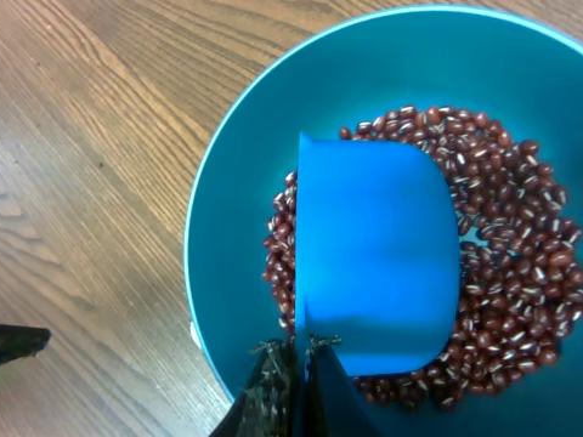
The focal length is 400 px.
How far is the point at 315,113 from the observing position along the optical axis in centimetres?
17.4

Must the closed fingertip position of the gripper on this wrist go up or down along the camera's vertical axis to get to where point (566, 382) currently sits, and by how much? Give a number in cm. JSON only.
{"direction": "down", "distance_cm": 2.5}

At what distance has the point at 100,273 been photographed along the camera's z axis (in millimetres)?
318

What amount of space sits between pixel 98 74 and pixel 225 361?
279mm

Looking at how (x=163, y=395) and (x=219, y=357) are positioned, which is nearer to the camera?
(x=219, y=357)

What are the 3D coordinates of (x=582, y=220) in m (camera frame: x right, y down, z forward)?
(0.113, 0.001, 0.147)

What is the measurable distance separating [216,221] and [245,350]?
57mm

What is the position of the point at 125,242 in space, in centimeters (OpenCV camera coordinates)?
(-12.8, 1.8, 30.9)

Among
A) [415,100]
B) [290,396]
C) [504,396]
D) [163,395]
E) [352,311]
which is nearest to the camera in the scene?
[290,396]

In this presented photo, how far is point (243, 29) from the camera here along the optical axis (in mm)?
280

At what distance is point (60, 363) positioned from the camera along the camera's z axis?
330 millimetres

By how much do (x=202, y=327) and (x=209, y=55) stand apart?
210mm

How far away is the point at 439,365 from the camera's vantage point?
166 mm

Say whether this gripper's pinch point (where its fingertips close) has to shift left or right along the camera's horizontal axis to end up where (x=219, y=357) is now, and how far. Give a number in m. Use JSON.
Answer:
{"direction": "left", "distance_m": 0.033}

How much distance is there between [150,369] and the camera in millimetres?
294

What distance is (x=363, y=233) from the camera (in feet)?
0.35

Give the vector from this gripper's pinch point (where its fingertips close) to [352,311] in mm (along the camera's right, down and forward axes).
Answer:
(12, -9, 10)

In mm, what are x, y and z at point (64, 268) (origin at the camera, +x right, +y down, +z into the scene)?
(-187, 42, 333)

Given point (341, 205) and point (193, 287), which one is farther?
point (193, 287)

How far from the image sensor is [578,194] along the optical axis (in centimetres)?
14.5

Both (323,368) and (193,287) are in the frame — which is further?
(193,287)

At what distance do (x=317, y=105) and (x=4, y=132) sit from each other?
1.129 ft

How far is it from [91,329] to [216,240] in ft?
0.69

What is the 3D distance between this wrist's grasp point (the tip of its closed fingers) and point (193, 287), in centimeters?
8.0

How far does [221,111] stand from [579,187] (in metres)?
0.22

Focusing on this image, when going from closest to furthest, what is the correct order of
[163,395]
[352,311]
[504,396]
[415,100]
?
[352,311] < [504,396] < [415,100] < [163,395]

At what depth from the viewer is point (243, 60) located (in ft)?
0.91
